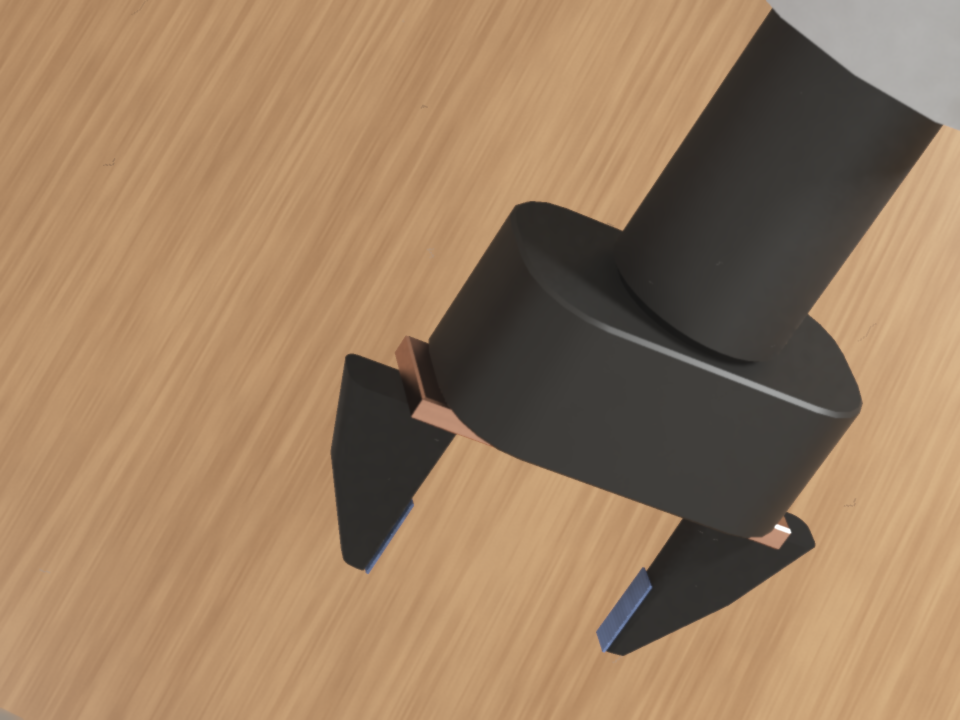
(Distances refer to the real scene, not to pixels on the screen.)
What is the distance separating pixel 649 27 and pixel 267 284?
144mm

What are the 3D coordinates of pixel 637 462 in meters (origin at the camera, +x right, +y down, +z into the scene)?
(0.034, 0.022, 0.645)

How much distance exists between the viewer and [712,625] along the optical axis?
0.85 meters

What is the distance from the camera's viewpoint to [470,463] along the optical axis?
0.87 meters

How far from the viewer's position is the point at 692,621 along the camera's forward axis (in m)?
0.70

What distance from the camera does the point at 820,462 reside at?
661 millimetres

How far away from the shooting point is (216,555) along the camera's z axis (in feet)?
2.82

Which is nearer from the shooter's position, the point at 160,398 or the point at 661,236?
the point at 661,236

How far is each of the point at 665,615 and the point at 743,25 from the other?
0.28m

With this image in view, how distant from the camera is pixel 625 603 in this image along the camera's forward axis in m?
0.70

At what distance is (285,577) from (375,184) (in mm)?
126

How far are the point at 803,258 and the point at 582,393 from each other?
0.178 ft

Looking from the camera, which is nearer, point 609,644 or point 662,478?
point 662,478

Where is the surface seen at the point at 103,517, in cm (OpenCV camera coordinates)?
(-10.9, 4.6, 86.5)

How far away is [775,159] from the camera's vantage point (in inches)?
24.14

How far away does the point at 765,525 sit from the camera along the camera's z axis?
66.5 centimetres

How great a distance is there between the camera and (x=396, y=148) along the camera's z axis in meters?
0.91

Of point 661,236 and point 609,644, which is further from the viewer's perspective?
point 609,644

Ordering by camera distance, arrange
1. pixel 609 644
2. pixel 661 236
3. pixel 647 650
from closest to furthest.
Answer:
pixel 661 236 → pixel 609 644 → pixel 647 650

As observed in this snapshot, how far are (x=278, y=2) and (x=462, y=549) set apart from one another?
18.7 centimetres

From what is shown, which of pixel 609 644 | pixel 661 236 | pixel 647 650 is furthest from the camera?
pixel 647 650

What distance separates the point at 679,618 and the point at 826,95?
0.15 m

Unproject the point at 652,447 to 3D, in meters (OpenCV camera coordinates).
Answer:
(0.037, 0.019, 0.643)
